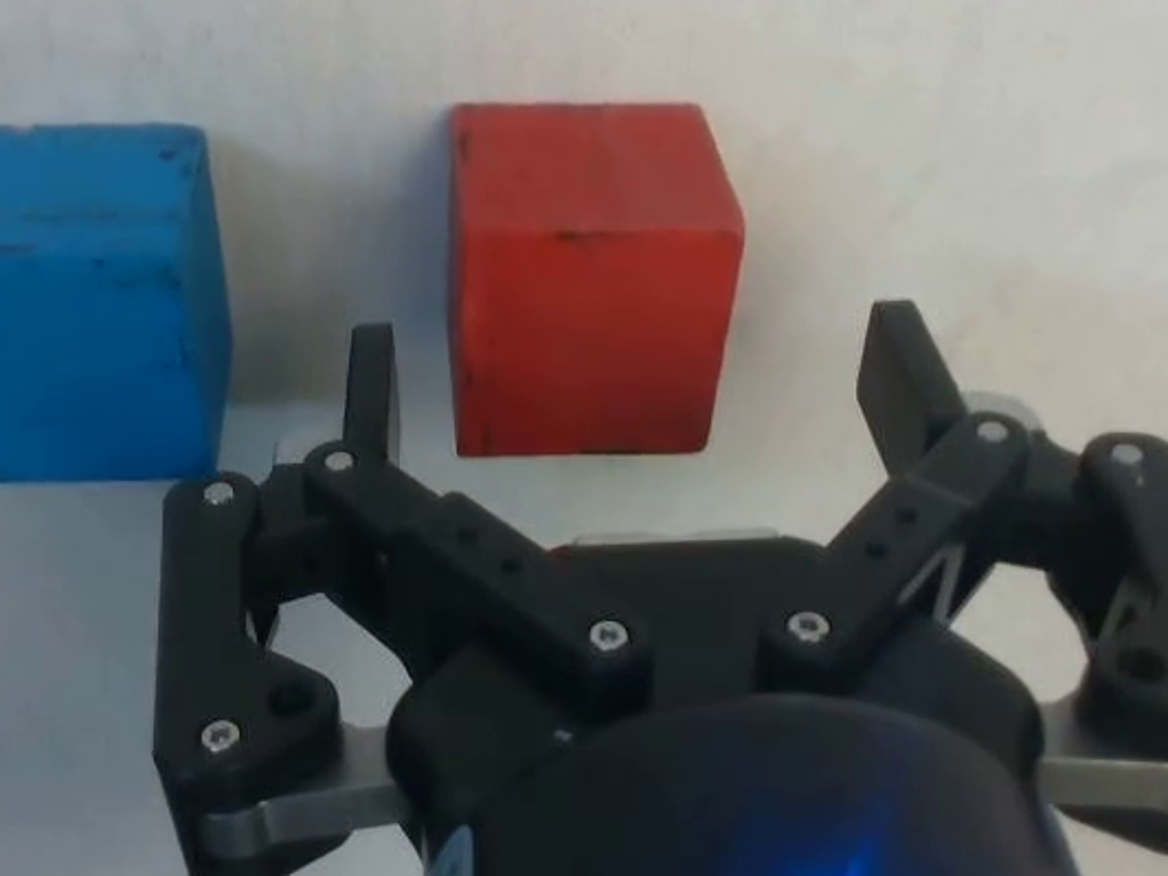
Q: open gripper how much for the red cube at pixel (593,273)? Use mm. Number only.
A: 49
Q: From the camera, how far is the blue cube at pixel (58,301)? Use mm. Number only.
A: 227
